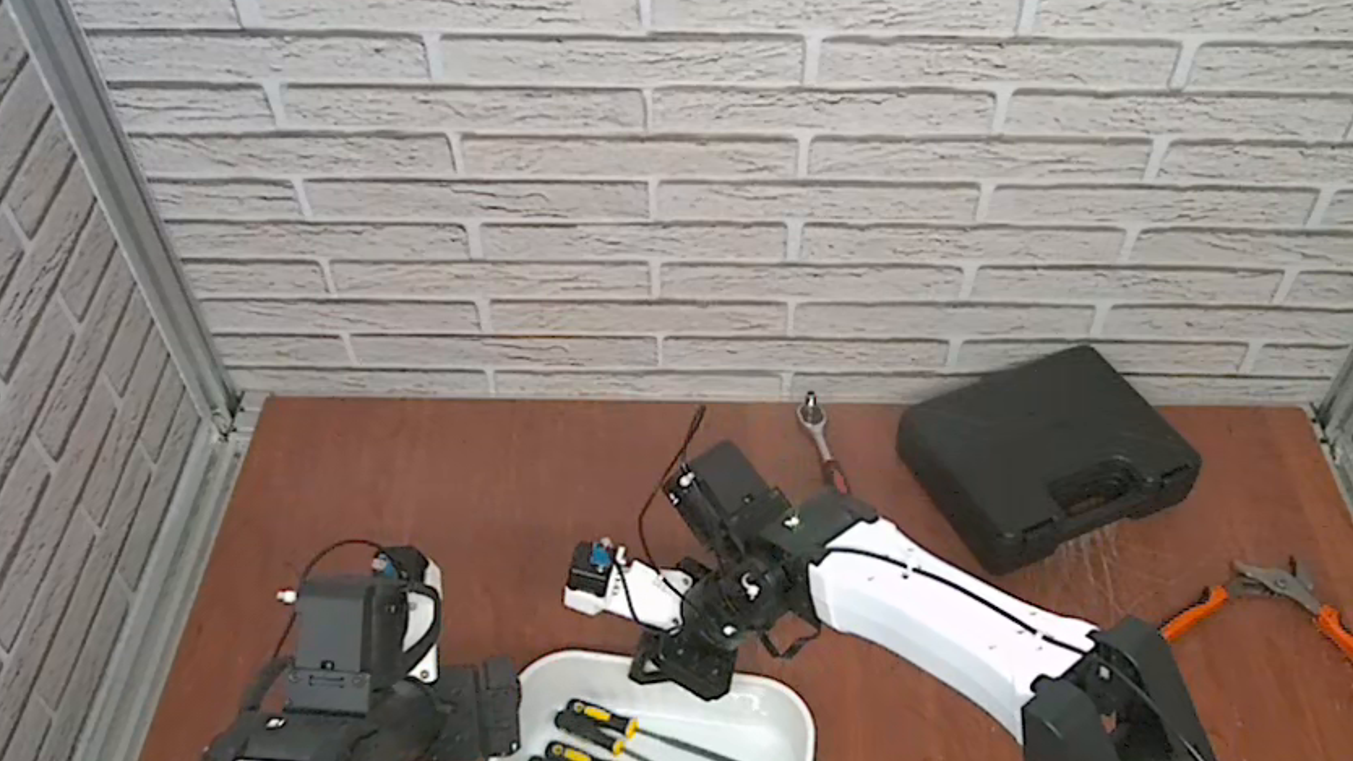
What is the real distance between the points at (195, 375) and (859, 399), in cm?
68.7
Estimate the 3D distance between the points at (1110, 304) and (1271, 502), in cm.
25.2
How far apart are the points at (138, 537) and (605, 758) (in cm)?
52.2
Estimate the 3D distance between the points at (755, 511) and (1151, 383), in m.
0.63
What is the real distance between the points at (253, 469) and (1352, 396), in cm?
112.9
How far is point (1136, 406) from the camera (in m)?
1.16
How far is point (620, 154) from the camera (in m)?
1.04
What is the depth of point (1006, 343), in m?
1.21
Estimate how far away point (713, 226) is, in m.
1.11
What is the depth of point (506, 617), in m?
1.06
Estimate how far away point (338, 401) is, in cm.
124.6
